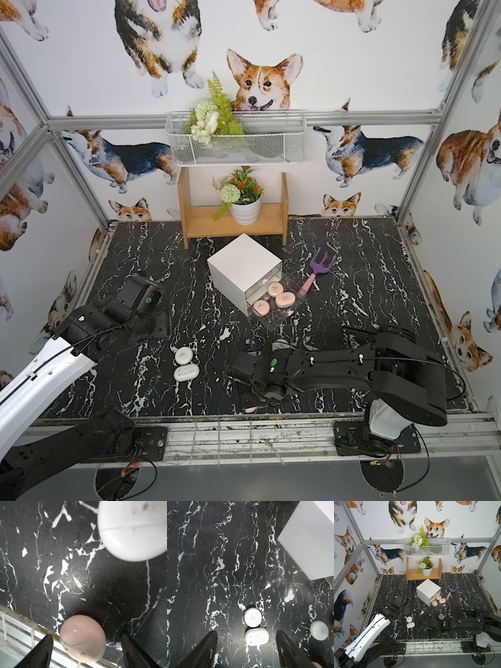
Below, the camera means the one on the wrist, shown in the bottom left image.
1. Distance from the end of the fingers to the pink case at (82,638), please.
1.1 centimeters.
